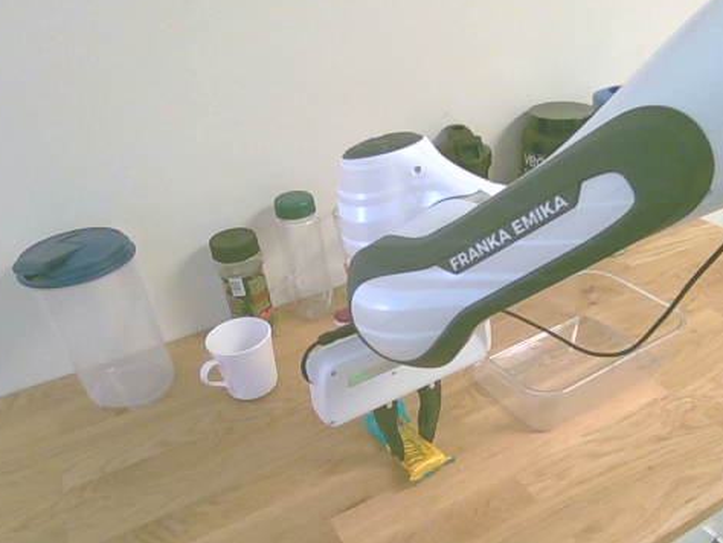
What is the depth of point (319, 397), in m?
0.565
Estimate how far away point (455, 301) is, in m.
0.374
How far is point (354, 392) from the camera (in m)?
0.577
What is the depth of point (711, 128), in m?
0.283
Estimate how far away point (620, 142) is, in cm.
29.0
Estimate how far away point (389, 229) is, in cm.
48.4
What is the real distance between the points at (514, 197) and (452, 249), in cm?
5.0
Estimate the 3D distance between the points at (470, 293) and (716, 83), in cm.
16.5
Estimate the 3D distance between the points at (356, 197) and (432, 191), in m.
0.062
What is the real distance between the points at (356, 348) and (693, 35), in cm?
36.1
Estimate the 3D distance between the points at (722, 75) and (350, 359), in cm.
36.9
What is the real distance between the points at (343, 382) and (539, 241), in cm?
28.4
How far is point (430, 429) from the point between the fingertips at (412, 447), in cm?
3.5
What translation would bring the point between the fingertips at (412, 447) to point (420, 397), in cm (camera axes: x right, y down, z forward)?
0.9, -6.0, -2.6
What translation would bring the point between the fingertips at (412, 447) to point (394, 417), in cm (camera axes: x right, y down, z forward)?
-1.9, -4.1, -5.6
